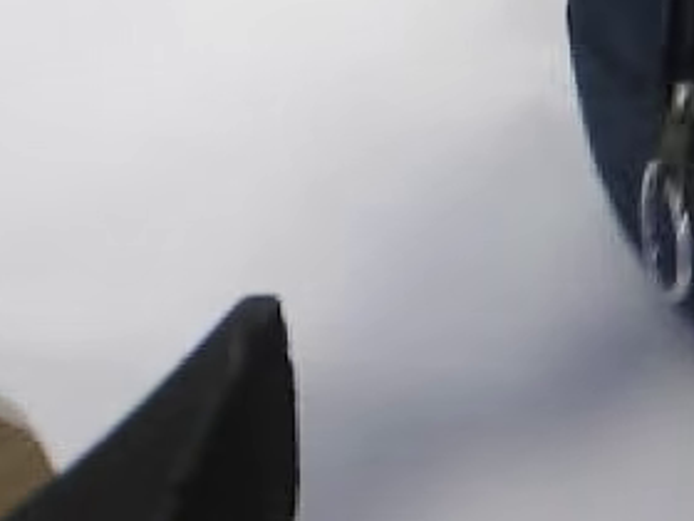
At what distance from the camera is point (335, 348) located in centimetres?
33.4

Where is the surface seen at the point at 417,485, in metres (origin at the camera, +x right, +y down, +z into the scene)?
(0.017, 0.054, 0.301)

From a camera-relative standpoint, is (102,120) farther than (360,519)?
Yes

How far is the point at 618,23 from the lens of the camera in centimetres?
25.2

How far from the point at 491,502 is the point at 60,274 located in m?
0.153

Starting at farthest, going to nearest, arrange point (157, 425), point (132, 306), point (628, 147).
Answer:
point (132, 306), point (628, 147), point (157, 425)

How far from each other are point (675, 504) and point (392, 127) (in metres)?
0.153

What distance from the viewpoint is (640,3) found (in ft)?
0.786

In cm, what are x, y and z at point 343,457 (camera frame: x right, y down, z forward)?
(0.0, 4.8, 31.2)

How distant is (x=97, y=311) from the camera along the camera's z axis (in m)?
0.363

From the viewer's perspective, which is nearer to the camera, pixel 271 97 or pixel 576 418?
pixel 576 418

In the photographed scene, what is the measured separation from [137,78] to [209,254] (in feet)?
0.296

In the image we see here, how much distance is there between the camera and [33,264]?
0.381 meters

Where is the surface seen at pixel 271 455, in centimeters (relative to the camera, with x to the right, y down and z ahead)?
(-0.6, 1.7, 11.1)

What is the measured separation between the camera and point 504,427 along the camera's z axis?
30.5 cm

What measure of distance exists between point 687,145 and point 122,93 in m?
0.231

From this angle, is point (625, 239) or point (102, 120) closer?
point (625, 239)

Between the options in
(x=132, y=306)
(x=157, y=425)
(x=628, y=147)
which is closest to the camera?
(x=157, y=425)

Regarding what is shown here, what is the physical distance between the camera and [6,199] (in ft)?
1.315

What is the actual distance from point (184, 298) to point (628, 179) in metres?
0.134

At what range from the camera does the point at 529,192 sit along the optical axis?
352 millimetres

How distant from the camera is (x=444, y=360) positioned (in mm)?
322

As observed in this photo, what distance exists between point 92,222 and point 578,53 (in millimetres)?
173
